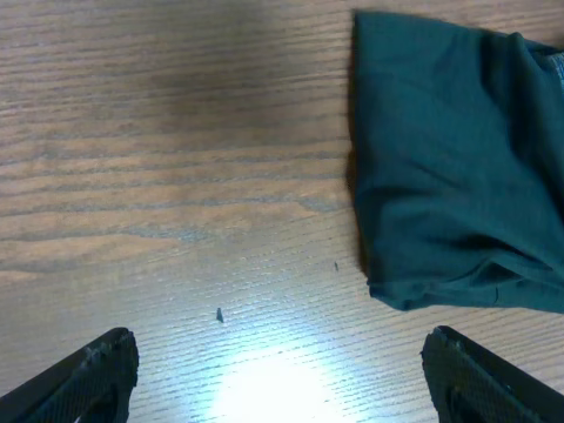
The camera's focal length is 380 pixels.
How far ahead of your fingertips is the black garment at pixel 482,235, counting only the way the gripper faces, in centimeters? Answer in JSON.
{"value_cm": 14.8}
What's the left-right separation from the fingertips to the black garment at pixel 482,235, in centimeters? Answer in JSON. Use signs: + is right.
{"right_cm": 13.2}
